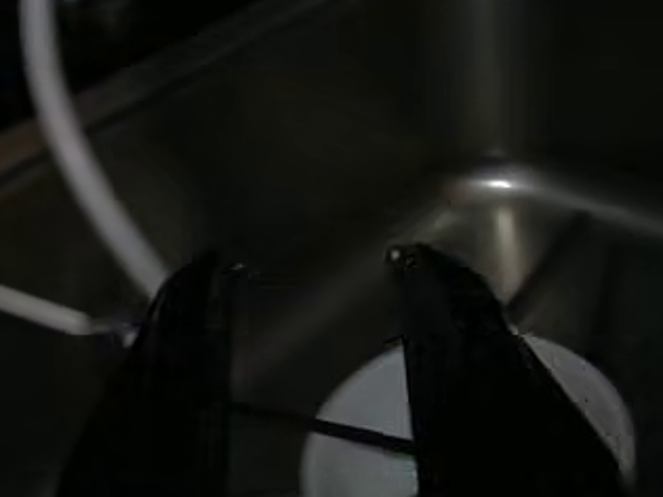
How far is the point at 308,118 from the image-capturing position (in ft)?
1.71

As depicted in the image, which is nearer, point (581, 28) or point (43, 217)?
point (43, 217)

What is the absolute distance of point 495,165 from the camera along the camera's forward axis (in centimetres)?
62.1

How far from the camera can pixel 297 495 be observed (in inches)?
17.64

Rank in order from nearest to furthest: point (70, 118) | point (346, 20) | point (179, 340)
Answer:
point (179, 340) → point (70, 118) → point (346, 20)

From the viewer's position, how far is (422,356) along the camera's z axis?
0.09 m

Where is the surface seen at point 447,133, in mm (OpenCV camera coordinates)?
(80, -81, 602)

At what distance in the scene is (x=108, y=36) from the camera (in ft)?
1.56

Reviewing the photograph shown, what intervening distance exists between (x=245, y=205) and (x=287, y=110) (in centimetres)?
6.2

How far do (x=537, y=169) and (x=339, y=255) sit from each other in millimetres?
161

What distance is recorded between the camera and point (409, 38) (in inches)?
21.95

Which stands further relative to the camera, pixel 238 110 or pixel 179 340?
pixel 238 110

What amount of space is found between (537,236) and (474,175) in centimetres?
6.2

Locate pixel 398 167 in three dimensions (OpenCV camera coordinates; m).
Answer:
(0.045, -0.055, 0.585)

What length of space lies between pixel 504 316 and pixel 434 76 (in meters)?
0.51

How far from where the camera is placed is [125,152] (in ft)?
1.46

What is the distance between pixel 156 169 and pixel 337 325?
0.16m

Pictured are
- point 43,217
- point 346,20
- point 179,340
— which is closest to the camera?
point 179,340

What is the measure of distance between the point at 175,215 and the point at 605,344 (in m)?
0.26

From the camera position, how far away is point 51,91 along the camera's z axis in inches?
11.75

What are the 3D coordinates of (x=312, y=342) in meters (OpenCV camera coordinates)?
(-0.012, 0.056, 0.533)

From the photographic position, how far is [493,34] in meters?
0.58

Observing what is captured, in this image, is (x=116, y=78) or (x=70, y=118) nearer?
(x=70, y=118)
